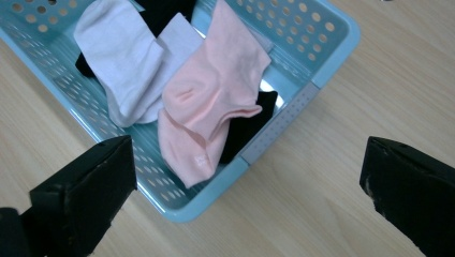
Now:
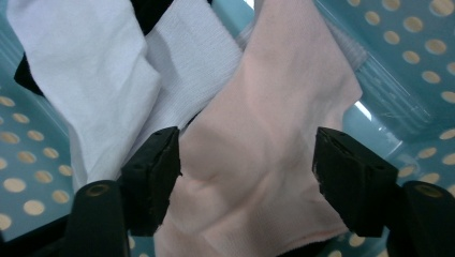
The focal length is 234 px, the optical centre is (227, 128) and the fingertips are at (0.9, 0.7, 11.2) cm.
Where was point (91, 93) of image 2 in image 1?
[122, 67]
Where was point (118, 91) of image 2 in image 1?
[139, 63]
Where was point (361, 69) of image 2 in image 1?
[271, 51]
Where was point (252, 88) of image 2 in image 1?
[209, 51]
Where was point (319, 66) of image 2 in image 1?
[242, 42]
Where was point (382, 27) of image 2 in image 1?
[274, 27]
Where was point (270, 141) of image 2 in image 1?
[219, 73]
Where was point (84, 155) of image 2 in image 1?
[116, 98]
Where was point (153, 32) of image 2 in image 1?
[158, 38]
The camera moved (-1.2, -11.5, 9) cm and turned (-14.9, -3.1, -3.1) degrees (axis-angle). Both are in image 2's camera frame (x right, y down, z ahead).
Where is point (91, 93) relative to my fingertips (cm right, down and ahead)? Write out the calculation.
Match in image 1: (122, 67)
Lens distortion: small
Without the rotation = (122, 67) rotated by (14.9, 3.1, 3.1) degrees = (131, -8)
Shift in y = -8 - 93 = -101 px
Pixels from centre = -8 - 128 = -136 px
Depth = (focal length · move down - pixels from centre · move ahead) / shift = (234 · (-11.5) - (-136) · 9) / (-101) = (-2691 - (-1224)) / (-101) = -1467 / (-101) = 14.5 cm
Right of the camera = (x - centre x) · depth / focal length = (91 - 227) · 14.5 / 234 = -8.4 cm
Down from the camera = (y - centre y) · depth / focal length = (93 - 128) · 14.5 / 234 = -2.2 cm
Offset = (right, down, depth) - fingertips = (-8.4, -2.2, 14.5) - (0.9, 0.7, 11.2) = (-9.3, -2.9, 3.3) cm
Between the fingers? no
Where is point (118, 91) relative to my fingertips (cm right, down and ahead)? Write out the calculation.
Match in image 1: (139, 63)
Lens distortion: small
Without the rotation = (139, 63) rotated by (14.9, 3.1, 3.1) degrees = (149, -12)
Shift in y = -12 - 91 = -103 px
Pixels from centre = -12 - 128 = -140 px
Depth = (focal length · move down - pixels from centre · move ahead) / shift = (234 · (-11.5) - (-140) · 9) / (-103) = (-2691 - (-1260)) / (-103) = -1431 / (-103) = 13.9 cm
Right of the camera = (x - centre x) · depth / focal length = (118 - 227) · 13.9 / 234 = -6.5 cm
Down from the camera = (y - centre y) · depth / focal length = (91 - 128) · 13.9 / 234 = -2.2 cm
Offset = (right, down, depth) - fingertips = (-6.5, -2.2, 13.9) - (0.9, 0.7, 11.2) = (-7.4, -2.9, 2.7) cm
Between the fingers? no
